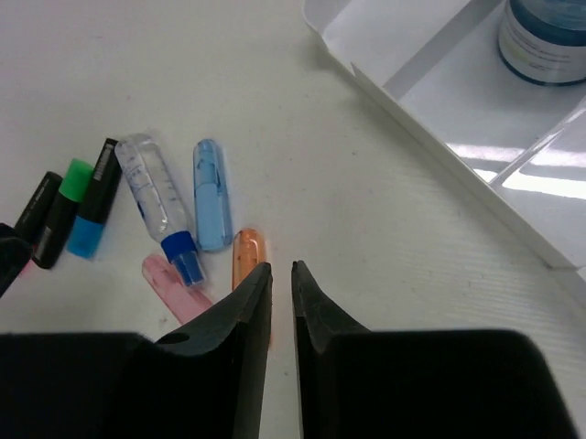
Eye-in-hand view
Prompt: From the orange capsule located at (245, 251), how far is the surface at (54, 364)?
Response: Roughly 22.2 centimetres

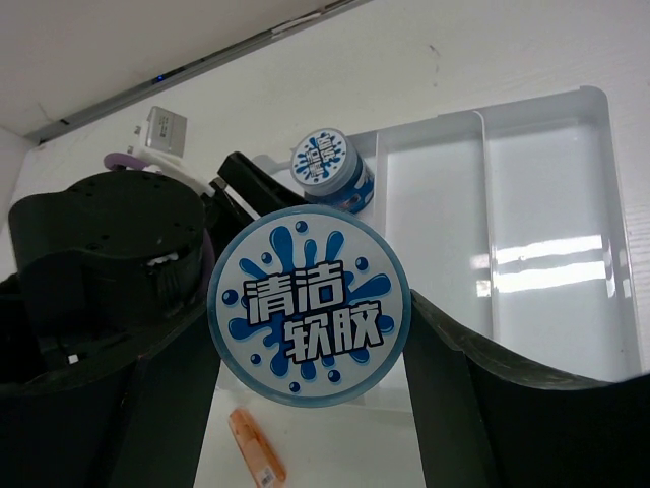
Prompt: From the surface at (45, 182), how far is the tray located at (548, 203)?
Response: Roughly 84.6 centimetres

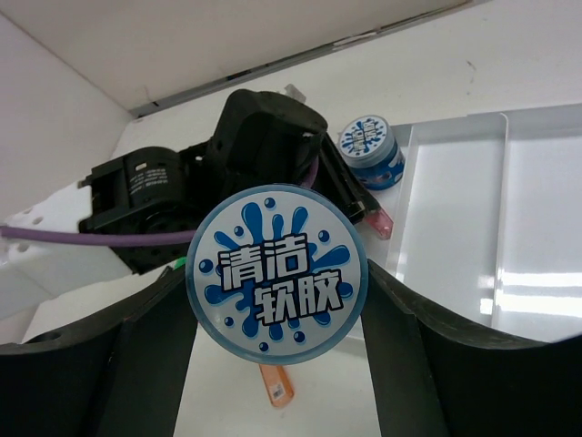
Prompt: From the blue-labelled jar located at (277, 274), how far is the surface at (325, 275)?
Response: Roughly 1.6 centimetres

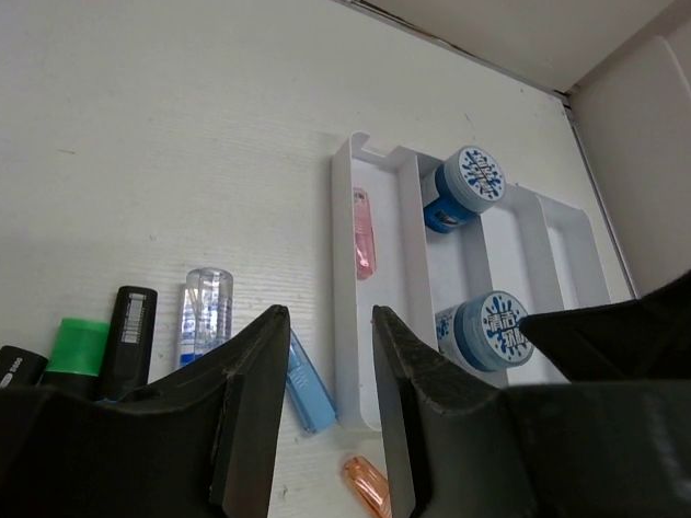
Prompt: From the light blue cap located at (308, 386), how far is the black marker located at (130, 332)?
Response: Roughly 12.5 centimetres

